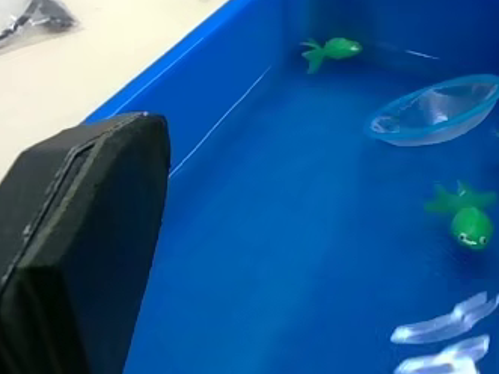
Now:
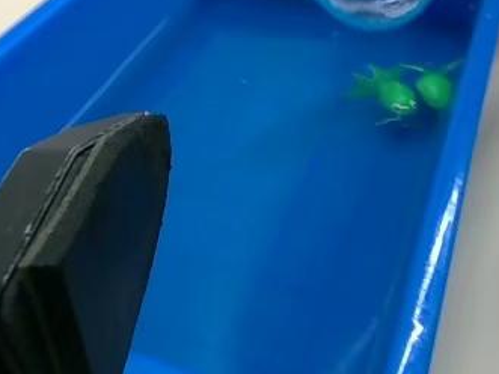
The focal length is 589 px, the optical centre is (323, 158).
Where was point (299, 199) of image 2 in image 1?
[385, 279]
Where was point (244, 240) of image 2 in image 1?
[330, 319]
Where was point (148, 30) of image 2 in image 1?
[238, 93]
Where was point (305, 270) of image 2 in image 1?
[391, 357]
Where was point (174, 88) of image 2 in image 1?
[259, 151]
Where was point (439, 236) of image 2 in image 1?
out of view
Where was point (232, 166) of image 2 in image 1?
[318, 238]
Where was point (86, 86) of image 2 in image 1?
[178, 148]
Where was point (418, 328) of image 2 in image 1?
out of view
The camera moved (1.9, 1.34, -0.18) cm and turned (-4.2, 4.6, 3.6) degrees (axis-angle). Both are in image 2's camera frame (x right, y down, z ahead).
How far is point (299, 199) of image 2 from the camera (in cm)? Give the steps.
Match in image 1: (385, 279)
Lens distortion: small
Without the rotation = (385, 279) rotated by (4.2, -4.6, -3.6) degrees = (343, 231)
Shift in x = 343 − 299 = 44 px
Pixels from centre = 343 − 323 = 20 px
Depth = (focal length × move right − pixels from centre × move ahead) ÷ shift = (589 × 1.9 − 20 × (-0.18)) ÷ 44 = (1119.1 − (-3.6)) ÷ 44 = 1122.7 ÷ 44 = 25.5 cm
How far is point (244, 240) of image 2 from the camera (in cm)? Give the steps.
Match in image 1: (330, 319)
Lens distortion: small
Without the rotation = (330, 319) rotated by (4.2, -4.6, -3.6) degrees = (292, 274)
Shift in x = 292 − 244 = 48 px
Pixels from centre = 292 − 323 = -31 px
Depth = (focal length × move right − pixels from centre × move ahead) ÷ shift = (589 × 1.9 − (-31) × (-0.18)) ÷ 48 = (1119.1 − 5.58) ÷ 48 = 1113.52 ÷ 48 = 23.2 cm
